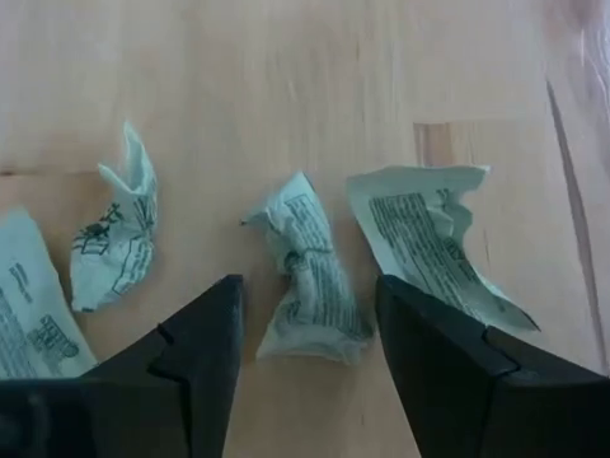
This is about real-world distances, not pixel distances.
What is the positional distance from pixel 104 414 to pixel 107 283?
0.233 ft

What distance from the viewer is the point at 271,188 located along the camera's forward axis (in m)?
0.115

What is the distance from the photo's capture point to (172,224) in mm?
111

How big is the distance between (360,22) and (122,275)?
0.336 feet

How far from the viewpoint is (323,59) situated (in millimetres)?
126

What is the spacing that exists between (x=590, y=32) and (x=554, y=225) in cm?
6.6

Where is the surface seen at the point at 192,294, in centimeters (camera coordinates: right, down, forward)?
(-3.0, 1.7, 10.7)

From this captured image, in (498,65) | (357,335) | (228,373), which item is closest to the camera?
(228,373)

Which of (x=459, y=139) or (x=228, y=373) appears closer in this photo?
(x=228, y=373)

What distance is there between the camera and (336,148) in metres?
0.120

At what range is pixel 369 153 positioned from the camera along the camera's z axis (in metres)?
0.120

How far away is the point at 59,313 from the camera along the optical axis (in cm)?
10.0

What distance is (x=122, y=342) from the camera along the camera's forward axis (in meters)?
0.103

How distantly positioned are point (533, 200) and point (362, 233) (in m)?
0.051

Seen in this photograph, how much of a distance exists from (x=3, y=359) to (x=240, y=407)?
6.0 cm

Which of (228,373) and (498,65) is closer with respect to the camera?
(228,373)

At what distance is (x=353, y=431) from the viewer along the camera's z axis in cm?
10.4

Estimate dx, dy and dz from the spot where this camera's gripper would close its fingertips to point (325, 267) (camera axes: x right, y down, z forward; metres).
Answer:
(0.001, -0.009, -0.006)

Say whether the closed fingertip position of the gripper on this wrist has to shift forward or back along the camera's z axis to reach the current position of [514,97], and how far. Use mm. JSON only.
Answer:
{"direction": "forward", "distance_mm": 18}

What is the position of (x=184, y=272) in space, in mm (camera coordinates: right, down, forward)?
(-32, 12, 108)

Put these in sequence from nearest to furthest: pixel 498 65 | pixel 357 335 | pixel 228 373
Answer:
pixel 228 373, pixel 357 335, pixel 498 65

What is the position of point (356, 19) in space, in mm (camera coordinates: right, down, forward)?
(16, -65, 130)

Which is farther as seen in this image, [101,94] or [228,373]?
[101,94]

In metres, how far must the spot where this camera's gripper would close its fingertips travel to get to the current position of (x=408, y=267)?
0.024

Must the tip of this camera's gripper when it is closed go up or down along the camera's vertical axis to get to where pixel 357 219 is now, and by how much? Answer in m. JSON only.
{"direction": "up", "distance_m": 0.021}

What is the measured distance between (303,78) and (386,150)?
0.108 ft

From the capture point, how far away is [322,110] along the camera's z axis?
0.400ft
